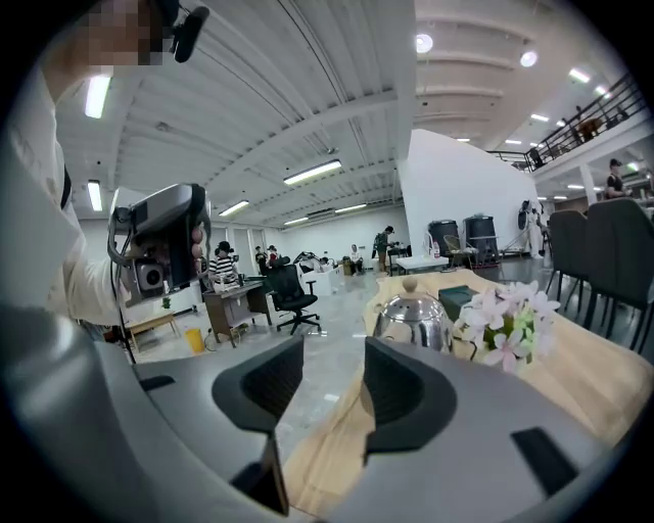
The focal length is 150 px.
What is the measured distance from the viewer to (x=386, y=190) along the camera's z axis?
4.719 metres

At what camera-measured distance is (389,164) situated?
10.090ft

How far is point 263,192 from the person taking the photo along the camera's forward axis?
372.7 cm

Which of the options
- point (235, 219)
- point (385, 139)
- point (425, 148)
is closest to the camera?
point (385, 139)

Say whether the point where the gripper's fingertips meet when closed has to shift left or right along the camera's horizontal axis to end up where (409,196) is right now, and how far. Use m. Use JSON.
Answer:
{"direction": "right", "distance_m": 1.619}

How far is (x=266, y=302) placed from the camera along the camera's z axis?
240.6cm

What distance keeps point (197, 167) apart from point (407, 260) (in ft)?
12.289

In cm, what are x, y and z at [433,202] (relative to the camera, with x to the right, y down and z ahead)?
(218.2, -123.8, 275.1)

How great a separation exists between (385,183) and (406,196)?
6.092ft

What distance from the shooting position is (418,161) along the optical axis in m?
2.720

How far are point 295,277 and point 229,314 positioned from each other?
120.8cm

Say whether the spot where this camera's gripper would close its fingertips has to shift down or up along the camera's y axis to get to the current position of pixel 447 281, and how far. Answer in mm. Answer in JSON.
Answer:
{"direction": "down", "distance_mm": 79}

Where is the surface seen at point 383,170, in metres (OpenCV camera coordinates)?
(1.266, -2.138, 3.174)

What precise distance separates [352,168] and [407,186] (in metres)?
1.358

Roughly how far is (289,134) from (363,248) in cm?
417.3

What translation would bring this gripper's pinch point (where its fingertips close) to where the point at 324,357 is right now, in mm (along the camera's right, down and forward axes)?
(-44, 967, 1398)

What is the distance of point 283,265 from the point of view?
2501 mm

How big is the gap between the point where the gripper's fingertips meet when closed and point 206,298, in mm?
2425

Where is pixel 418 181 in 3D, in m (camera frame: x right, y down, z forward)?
(1.855, -1.680, 2.740)

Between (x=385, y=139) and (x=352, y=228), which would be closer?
(x=385, y=139)

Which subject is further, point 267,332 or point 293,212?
point 293,212

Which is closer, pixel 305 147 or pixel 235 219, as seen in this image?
pixel 305 147

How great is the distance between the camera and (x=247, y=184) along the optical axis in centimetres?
312.9

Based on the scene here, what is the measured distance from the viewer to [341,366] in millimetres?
1328

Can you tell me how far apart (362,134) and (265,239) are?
4.451 meters

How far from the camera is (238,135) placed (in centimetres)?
168.0

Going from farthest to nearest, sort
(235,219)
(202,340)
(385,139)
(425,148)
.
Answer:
1. (235,219)
2. (425,148)
3. (385,139)
4. (202,340)
